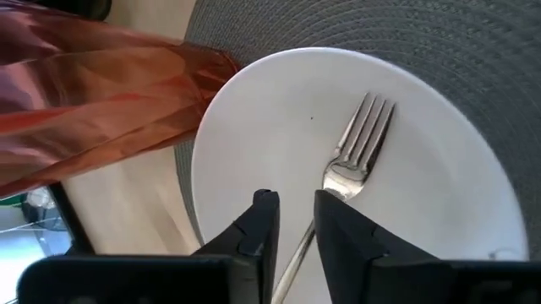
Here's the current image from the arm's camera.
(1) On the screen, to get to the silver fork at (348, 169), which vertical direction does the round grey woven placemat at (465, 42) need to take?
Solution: down
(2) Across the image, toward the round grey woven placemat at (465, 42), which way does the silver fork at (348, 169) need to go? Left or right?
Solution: right
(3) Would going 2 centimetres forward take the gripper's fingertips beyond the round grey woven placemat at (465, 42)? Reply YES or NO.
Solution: NO
